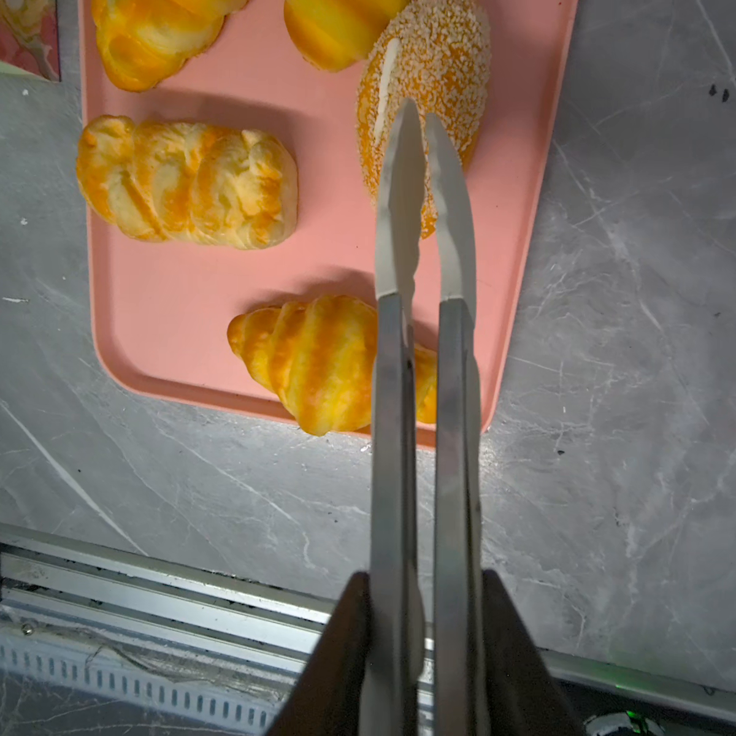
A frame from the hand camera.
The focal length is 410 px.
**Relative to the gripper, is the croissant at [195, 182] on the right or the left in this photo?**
Left

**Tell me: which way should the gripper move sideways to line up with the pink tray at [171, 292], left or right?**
Left

